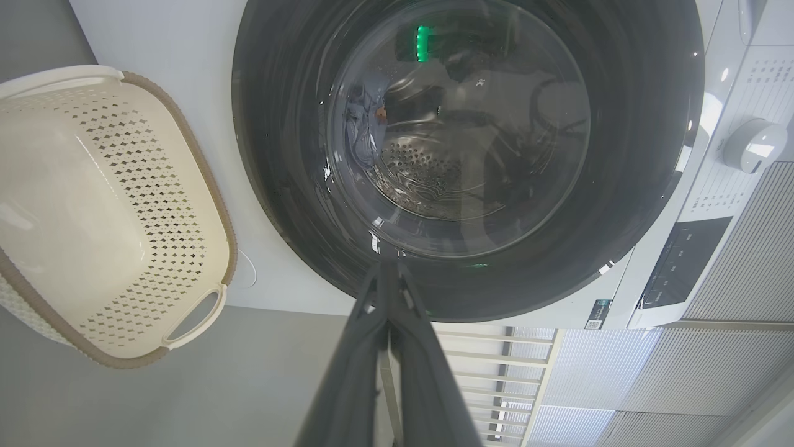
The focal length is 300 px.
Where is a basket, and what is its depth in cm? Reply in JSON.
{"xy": [120, 250], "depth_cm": 41.0}
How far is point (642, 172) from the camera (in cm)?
28.4
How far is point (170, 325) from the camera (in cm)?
36.4
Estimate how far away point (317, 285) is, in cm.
49.1
